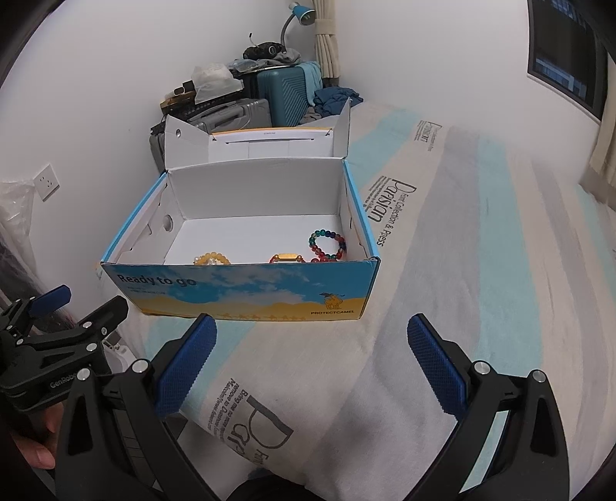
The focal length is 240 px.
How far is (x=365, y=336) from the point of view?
11.29 inches

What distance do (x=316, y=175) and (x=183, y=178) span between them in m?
0.252

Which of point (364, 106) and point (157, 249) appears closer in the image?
point (157, 249)

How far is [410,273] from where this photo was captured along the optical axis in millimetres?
355

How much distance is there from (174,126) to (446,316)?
0.602m

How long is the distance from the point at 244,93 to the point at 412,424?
1.152m

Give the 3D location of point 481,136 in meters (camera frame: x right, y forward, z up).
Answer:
(0.779, 0.806, 0.533)

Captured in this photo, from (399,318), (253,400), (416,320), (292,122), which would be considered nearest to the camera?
(416,320)

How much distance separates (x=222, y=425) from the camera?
0.706 ft

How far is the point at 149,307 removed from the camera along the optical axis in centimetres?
28.6

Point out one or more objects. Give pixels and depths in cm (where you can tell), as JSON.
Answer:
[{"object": "bed", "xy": [481, 269], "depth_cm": 35.7}, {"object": "multicoloured bead bracelet", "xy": [327, 244]}]

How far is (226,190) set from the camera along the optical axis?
1.356 feet

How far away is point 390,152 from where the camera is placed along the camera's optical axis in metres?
0.699

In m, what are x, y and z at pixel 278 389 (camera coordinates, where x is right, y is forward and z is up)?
(-0.042, 0.240, -0.161)

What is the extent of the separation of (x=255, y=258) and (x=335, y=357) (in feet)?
0.662

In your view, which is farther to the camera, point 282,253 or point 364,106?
point 364,106

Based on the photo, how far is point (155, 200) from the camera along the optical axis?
1.106 feet

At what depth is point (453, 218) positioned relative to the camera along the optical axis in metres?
0.461
